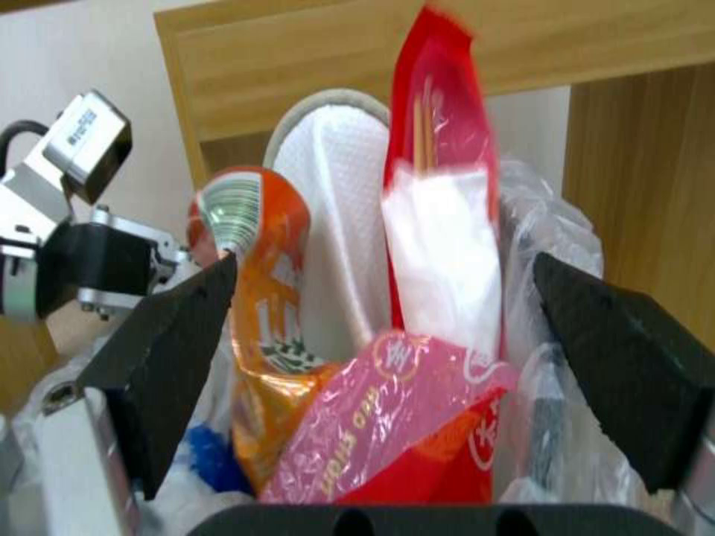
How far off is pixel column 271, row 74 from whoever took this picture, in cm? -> 32.0 centimeters
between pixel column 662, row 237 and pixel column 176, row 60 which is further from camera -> pixel column 662, row 237
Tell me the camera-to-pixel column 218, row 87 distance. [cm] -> 31.9 centimeters
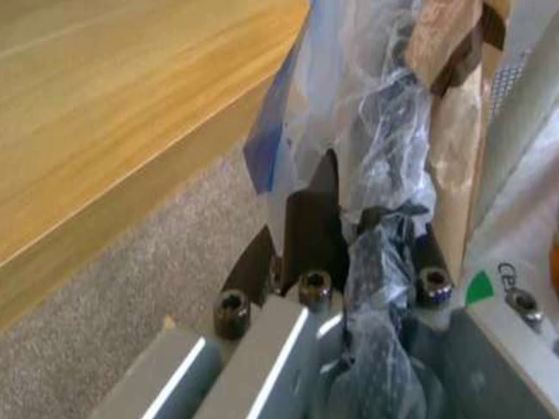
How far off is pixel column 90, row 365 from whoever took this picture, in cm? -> 34.7 centimeters
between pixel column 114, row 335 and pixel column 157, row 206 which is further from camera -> pixel column 157, row 206
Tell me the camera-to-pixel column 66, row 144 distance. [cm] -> 33.8 centimeters
